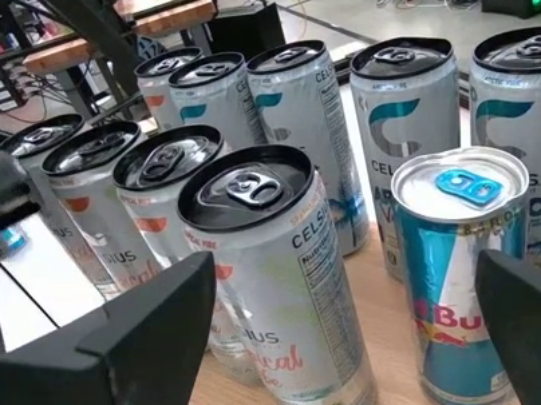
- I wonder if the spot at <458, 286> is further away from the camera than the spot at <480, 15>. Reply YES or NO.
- NO
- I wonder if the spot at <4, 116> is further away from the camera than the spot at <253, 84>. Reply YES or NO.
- YES
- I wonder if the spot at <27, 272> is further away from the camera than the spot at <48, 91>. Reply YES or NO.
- NO
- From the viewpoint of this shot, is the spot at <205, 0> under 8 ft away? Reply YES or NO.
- YES
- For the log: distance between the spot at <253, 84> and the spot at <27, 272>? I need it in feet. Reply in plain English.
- Close to 1.3 ft.
